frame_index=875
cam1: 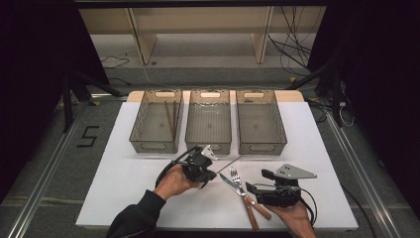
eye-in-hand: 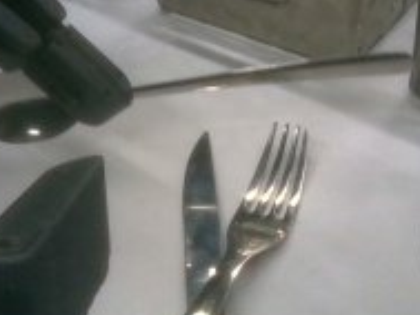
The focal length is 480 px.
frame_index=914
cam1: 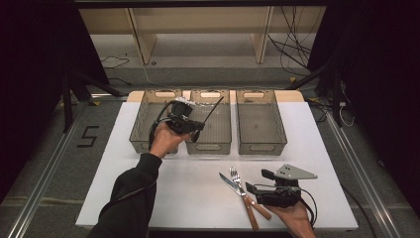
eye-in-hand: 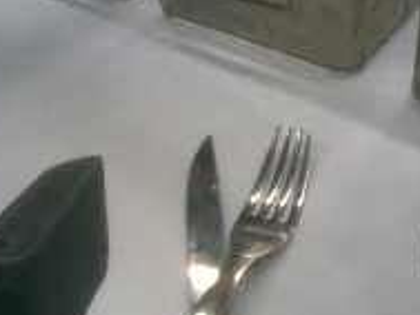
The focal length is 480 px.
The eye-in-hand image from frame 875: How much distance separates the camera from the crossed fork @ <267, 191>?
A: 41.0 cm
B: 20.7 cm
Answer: B
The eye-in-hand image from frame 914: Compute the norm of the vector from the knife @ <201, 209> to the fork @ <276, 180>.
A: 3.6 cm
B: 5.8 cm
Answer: A
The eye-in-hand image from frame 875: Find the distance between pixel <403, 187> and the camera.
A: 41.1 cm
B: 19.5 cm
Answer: B
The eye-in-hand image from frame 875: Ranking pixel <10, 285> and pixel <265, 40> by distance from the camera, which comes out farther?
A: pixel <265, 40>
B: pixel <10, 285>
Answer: A
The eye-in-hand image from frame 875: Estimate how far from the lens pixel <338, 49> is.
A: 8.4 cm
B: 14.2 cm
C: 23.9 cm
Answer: C
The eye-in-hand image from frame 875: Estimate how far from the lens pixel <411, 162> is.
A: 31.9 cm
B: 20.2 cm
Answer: B
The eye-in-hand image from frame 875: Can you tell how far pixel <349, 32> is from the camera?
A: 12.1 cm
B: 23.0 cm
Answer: B
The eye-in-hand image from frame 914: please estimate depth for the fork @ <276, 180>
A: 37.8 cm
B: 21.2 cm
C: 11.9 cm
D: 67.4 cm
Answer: B
